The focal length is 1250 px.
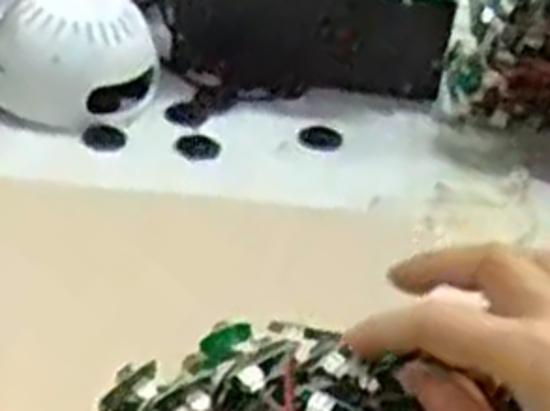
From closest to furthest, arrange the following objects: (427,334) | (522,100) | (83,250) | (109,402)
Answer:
(427,334), (109,402), (83,250), (522,100)

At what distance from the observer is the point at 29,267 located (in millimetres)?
682

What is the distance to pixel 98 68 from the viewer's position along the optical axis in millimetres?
715

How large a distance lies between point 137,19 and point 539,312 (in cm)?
38.2

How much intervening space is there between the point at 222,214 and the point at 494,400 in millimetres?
271

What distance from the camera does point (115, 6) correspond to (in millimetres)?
733

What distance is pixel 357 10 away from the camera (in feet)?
2.546

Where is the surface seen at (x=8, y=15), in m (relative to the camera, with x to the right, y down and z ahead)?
(-0.153, -0.109, 0.708)

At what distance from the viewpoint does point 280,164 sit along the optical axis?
2.395ft

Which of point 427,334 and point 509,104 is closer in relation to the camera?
point 427,334

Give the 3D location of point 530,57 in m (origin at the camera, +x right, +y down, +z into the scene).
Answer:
(0.147, -0.086, 0.741)

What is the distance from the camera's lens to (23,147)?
2.299 ft

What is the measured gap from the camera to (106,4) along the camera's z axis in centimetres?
72.9

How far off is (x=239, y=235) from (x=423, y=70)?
7.04 inches

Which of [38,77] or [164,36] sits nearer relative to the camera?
[38,77]

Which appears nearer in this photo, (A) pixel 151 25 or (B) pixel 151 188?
(B) pixel 151 188

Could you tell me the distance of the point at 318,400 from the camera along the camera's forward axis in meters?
0.480

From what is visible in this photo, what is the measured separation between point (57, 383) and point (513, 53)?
1.052 ft

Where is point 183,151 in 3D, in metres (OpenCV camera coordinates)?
(-0.053, -0.032, 0.725)

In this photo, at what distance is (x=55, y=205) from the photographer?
2.222 ft

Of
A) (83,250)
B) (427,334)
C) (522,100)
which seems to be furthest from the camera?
(522,100)

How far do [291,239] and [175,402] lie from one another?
0.193 m

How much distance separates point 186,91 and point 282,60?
0.071 metres
